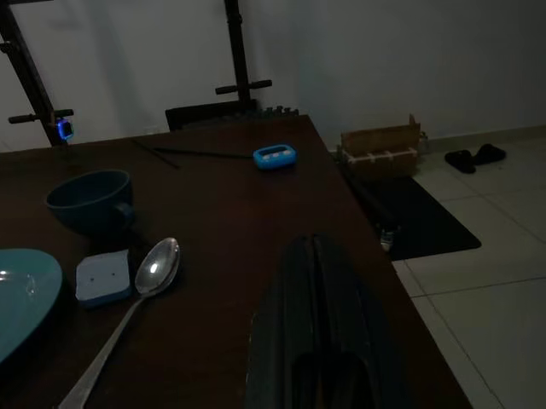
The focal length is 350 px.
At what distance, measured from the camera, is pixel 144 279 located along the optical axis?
0.334m

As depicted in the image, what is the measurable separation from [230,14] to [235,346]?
137.5 centimetres

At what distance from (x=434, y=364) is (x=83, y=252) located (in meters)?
0.380

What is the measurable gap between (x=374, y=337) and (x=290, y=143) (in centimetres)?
58.2

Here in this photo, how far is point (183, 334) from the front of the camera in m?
0.288

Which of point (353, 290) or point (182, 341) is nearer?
point (353, 290)

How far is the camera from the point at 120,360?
0.893 ft

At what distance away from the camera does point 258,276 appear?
340mm

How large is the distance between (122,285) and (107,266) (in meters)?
0.031

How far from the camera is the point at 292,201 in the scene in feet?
1.501

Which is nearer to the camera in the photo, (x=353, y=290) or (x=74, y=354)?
(x=353, y=290)

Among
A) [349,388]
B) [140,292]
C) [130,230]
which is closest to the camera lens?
[349,388]

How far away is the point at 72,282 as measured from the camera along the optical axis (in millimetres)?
360

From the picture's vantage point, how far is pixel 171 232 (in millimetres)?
422

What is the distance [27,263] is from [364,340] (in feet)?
1.373

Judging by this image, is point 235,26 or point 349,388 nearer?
point 349,388

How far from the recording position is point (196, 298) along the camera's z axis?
323mm

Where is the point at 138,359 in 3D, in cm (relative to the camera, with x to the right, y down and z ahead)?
(-10.7, 12.6, 27.1)

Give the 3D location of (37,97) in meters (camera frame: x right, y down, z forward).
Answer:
(-0.923, -0.404, 1.337)

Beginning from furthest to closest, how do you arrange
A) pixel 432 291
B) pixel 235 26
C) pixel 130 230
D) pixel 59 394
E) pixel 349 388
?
pixel 235 26
pixel 432 291
pixel 130 230
pixel 59 394
pixel 349 388

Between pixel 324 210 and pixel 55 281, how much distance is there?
300 millimetres

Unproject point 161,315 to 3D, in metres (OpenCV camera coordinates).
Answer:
(-0.101, 0.104, 0.309)

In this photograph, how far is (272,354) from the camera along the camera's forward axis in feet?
0.213
